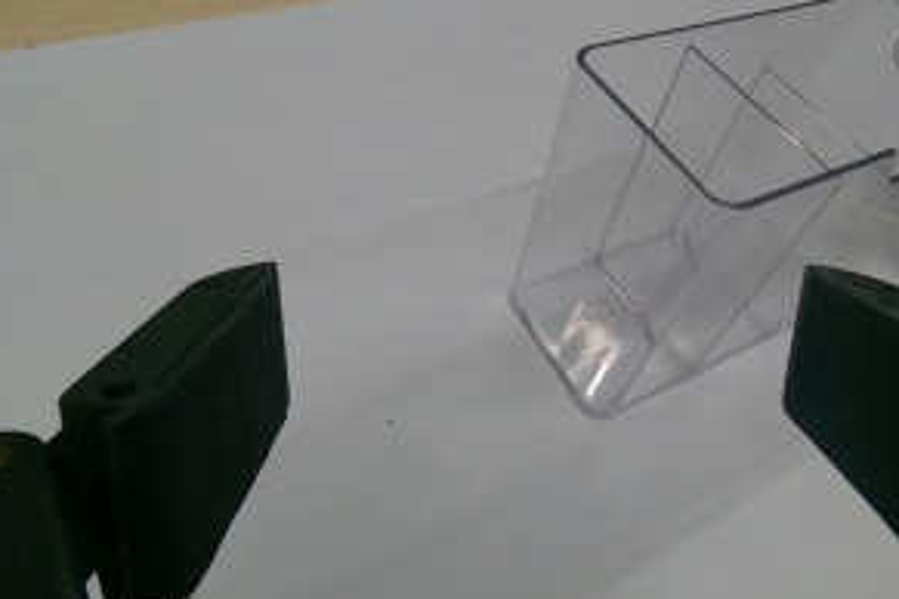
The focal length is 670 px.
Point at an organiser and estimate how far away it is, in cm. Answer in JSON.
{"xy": [761, 146], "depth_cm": 18.8}
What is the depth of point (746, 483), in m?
0.22
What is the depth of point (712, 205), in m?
0.15
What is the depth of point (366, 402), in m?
0.21
